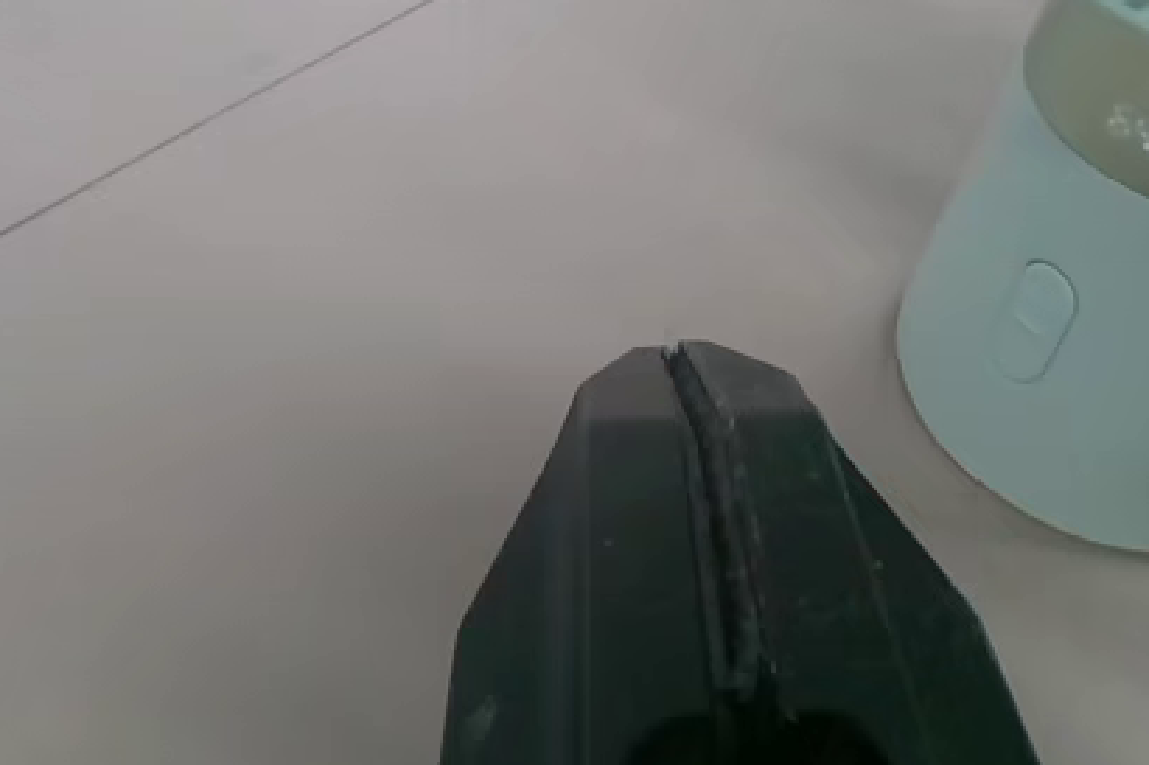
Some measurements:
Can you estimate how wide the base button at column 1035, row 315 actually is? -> 10 millimeters
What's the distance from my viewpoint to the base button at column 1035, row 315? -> 172 millimeters
